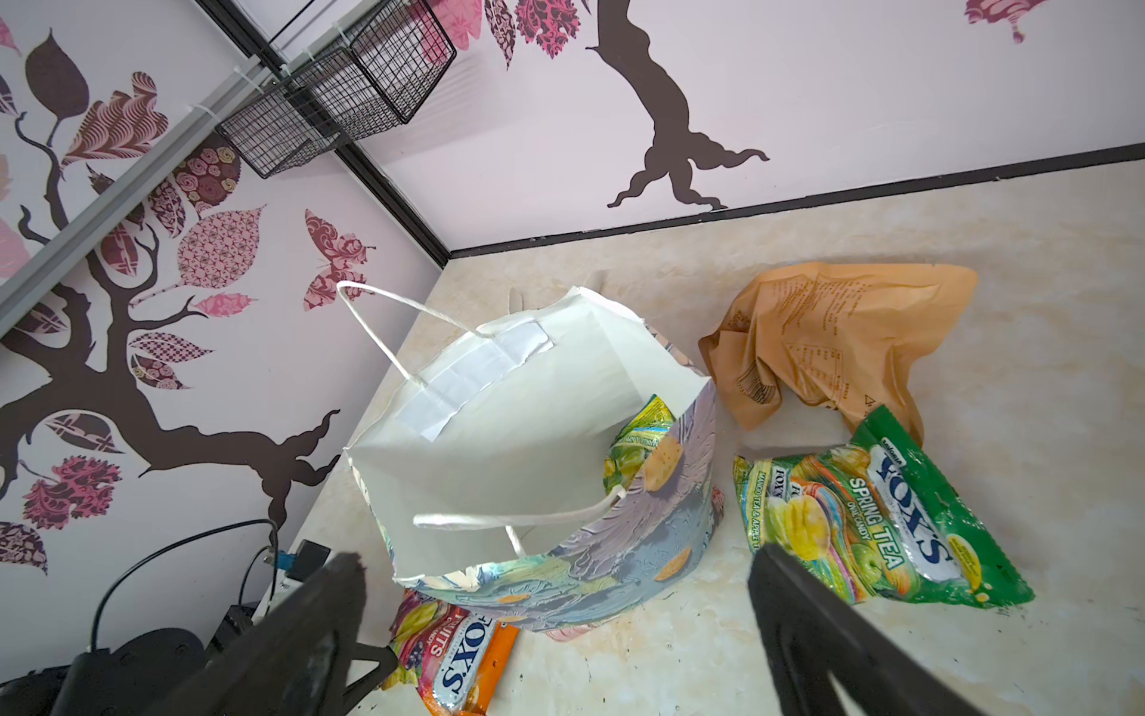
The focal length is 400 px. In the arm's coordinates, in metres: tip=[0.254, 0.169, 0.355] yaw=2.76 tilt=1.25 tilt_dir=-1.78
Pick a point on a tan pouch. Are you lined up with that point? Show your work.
Tan pouch: at (832, 329)
Where the gripper would land if lowered vertically: (753, 678)
Error right in the picture ≈ 0.153 m
Error up in the picture ≈ 0.221 m
Picture right, in the arm's axes = (cos(yaw), sin(yaw)) = (cos(2.76), sin(2.76)) = (-0.928, 0.372)
Picture up, in the arm's axes = (-sin(yaw), cos(yaw)) = (-0.372, -0.928)
Move = error right × picture right + error up × picture up = 0.153 × (-0.928, 0.372) + 0.221 × (-0.372, -0.928) = (-0.224, -0.148) m
Target = tip + move = (0.254, 0.169) + (-0.224, -0.148) = (0.030, 0.021) m
Distance to move = √((-0.224)² + (-0.148)²) = 0.268 m
Lined up (within 0.02 m)? 0.268 ≥ 0.02, so no
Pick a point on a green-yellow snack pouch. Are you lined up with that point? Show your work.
Green-yellow snack pouch: at (860, 508)
Where the gripper would land if lowered vertically: (753, 678)
Error right in the picture ≈ 0.116 m
Error up in the picture ≈ 0.090 m
Picture right, in the arm's axes = (cos(yaw), sin(yaw)) = (cos(2.76), sin(2.76)) = (-0.928, 0.372)
Picture up, in the arm's axes = (-sin(yaw), cos(yaw)) = (-0.372, -0.928)
Move = error right × picture right + error up × picture up = 0.116 × (-0.928, 0.372) + 0.090 × (-0.372, -0.928) = (-0.141, -0.040) m
Target = tip + move = (0.254, 0.169) + (-0.141, -0.040) = (0.113, 0.129) m
Distance to move = √((-0.141)² + (-0.040)²) = 0.147 m
Lined up (within 0.02 m)? 0.147 ≥ 0.02, so no
